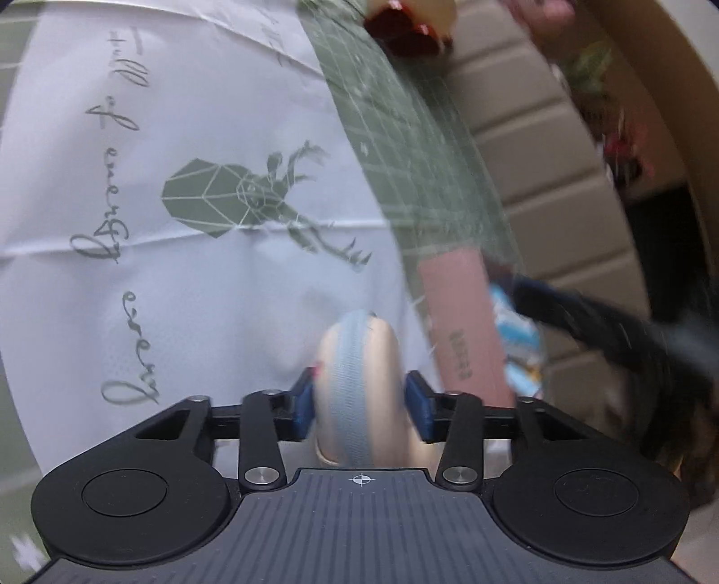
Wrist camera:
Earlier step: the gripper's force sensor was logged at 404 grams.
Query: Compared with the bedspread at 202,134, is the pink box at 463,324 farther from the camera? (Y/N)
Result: Y
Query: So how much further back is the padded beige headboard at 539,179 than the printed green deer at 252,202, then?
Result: About 46.0 cm
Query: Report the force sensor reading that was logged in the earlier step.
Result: 404 grams
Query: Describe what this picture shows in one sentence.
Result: A black gripper holds a rounded cream item with a light-blue band above green and white fabric printed with a deer and cursive writing, with a pink box and a padded beige surface nearby.
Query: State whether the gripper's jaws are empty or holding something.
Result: holding something
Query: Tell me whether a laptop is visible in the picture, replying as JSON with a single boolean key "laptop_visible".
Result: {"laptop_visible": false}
